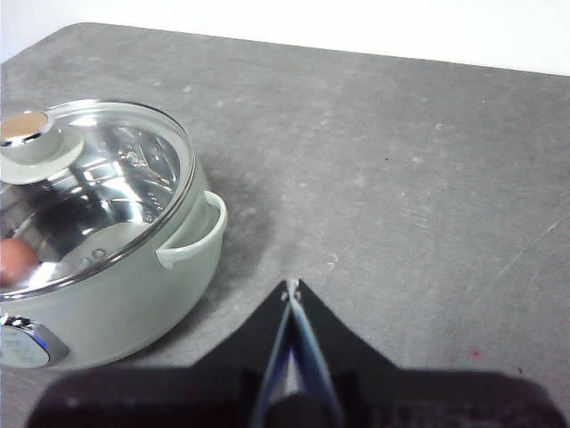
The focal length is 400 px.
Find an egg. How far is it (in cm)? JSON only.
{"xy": [13, 260], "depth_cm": 36.4}
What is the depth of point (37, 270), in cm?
37.7
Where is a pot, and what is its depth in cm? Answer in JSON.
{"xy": [115, 267], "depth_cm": 28.9}
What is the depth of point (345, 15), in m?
0.714
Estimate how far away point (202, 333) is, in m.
0.390
